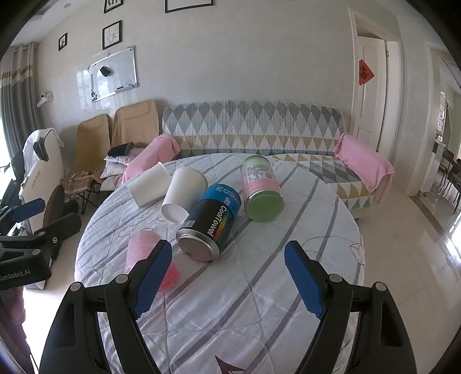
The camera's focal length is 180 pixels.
If we moved the pink cup at pixel (144, 240) instead of the camera, which way sideways would it need to go to be horizontally centred in the photo? right
With the gripper camera view in mind, would the can at pixel (202, 236) be narrower than 10 centimeters? Answer yes or no. yes
i want the can at pixel (202, 236) where the white paper cup at pixel (188, 186) is. how far left/right, up/down and forward/back in camera terms? Round it. 4 centimeters to the left / 7 centimeters up / 9 centimeters forward
In this wrist-camera image, is the white paper cup at pixel (188, 186) closer to the camera than the pink cup at pixel (144, 240) or farther from it? farther
